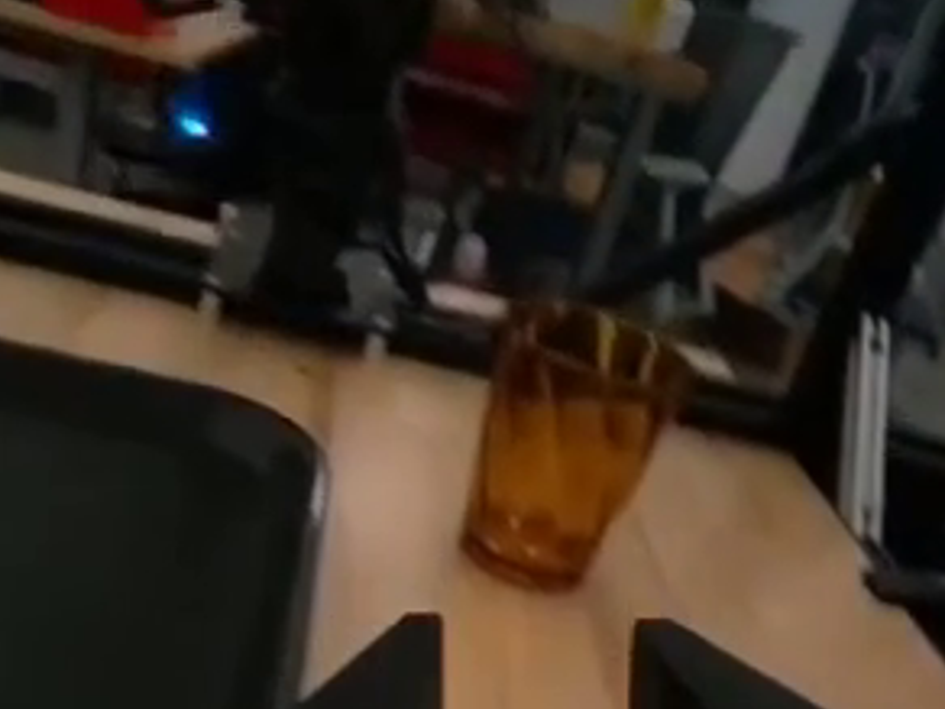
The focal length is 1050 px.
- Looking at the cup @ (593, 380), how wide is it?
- Probably around 7.4 centimeters.
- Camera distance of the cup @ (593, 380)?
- I'd say 43.3 centimeters.
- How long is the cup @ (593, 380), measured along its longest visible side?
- It comes to about 13.2 centimeters.
